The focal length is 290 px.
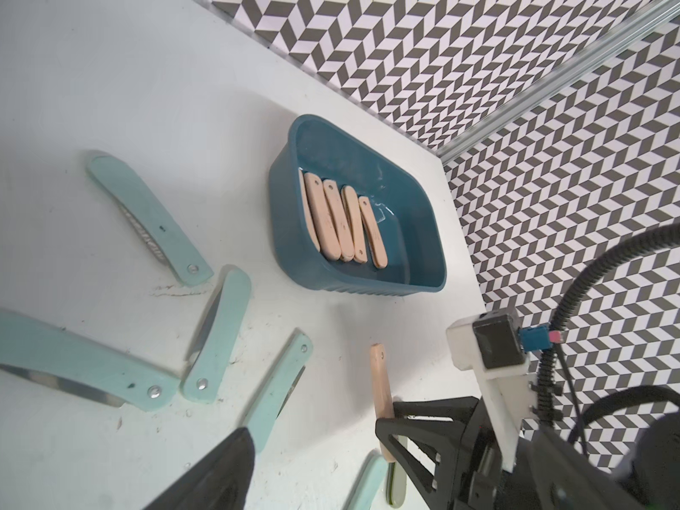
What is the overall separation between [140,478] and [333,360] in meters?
0.165

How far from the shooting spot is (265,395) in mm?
236

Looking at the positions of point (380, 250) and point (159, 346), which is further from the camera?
point (380, 250)

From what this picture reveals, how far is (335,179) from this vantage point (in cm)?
39.0

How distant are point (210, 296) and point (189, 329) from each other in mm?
28

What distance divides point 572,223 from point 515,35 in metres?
0.374

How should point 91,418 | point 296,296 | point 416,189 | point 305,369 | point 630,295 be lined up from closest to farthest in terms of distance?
point 91,418 < point 305,369 < point 296,296 < point 416,189 < point 630,295

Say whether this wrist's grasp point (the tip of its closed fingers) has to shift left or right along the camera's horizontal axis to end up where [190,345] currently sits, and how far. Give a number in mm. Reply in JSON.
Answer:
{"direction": "left", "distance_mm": 120}

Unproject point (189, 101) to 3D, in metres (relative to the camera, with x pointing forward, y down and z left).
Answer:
(0.294, -0.131, 0.135)

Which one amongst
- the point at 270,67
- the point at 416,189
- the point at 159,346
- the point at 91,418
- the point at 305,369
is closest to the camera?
the point at 91,418

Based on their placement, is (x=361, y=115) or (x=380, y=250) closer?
(x=380, y=250)

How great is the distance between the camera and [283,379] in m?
0.251

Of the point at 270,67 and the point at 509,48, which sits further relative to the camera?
the point at 509,48

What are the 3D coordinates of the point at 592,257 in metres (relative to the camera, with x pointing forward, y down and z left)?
(0.548, 0.002, -0.548)

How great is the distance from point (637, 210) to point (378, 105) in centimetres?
54.9

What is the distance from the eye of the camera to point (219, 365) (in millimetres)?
222

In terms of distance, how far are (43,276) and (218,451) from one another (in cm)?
17.4

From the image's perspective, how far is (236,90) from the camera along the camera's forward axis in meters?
0.336

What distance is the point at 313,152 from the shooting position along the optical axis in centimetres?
34.1

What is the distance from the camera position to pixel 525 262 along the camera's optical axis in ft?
2.115

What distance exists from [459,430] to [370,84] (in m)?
0.518

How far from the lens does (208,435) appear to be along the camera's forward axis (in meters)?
0.208

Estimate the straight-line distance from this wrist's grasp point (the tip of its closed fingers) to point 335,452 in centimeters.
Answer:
21.2

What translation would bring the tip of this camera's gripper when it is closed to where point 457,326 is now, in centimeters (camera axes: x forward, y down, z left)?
(9.1, -1.0, -6.6)

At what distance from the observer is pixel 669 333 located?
45.8 centimetres

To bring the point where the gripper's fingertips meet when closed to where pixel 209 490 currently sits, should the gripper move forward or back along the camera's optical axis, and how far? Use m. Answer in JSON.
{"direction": "back", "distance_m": 0.018}

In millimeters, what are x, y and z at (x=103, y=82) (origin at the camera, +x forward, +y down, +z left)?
(249, -119, 173)
